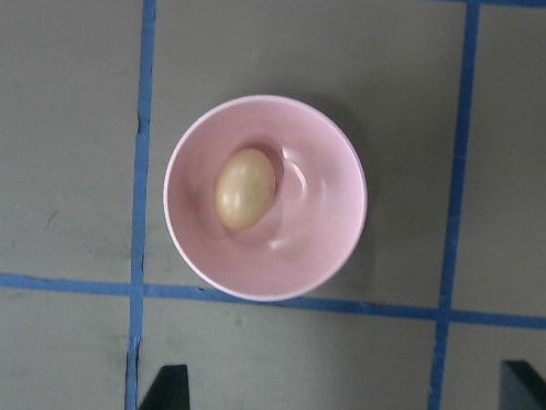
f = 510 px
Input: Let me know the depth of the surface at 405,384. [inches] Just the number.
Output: 15.8
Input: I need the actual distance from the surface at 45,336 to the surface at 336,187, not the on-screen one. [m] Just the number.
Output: 0.263
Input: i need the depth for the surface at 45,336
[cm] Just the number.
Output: 42.2
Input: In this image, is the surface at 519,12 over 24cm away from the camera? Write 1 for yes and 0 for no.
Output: 1
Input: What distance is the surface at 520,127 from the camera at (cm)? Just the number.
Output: 37.0
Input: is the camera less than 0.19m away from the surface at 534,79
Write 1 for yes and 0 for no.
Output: 0
